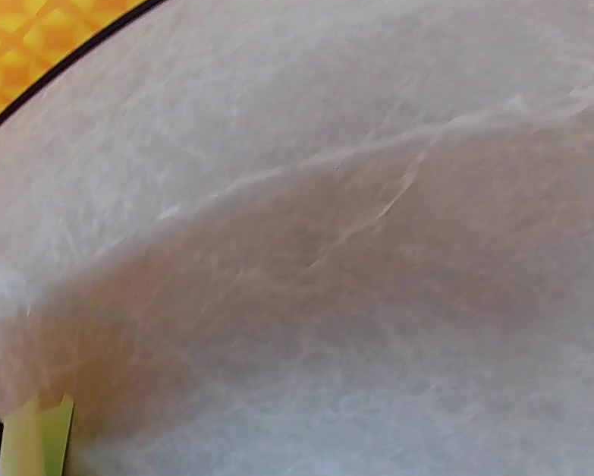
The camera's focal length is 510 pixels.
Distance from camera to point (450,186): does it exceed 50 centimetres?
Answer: No
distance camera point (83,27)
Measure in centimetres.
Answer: 45.6 centimetres
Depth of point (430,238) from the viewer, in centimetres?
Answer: 22.4 centimetres
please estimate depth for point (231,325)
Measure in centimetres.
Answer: 25.5 centimetres
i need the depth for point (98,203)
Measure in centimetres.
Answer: 34.4 centimetres
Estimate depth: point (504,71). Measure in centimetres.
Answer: 23.6 centimetres
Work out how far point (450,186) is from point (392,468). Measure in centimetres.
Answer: 12.8 centimetres
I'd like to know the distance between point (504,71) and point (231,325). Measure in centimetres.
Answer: 19.3 centimetres
